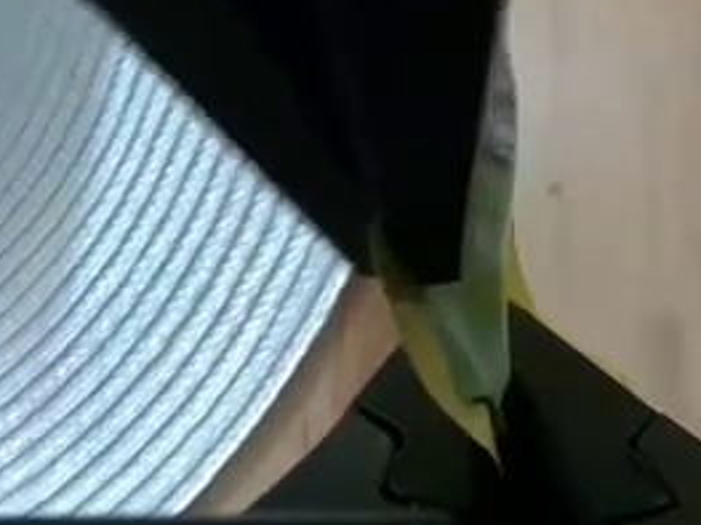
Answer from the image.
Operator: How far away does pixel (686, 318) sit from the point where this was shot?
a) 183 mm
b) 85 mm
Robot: a)
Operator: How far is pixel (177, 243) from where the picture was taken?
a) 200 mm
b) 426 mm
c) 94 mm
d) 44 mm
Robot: a)
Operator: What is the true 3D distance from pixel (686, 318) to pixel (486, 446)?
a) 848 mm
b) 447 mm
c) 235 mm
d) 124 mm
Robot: d)
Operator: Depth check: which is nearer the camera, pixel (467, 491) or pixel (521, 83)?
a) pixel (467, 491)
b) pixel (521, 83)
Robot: a)
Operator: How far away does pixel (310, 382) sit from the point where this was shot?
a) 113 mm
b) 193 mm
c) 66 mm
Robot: b)
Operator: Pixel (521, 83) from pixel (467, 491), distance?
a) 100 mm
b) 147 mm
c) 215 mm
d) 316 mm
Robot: b)
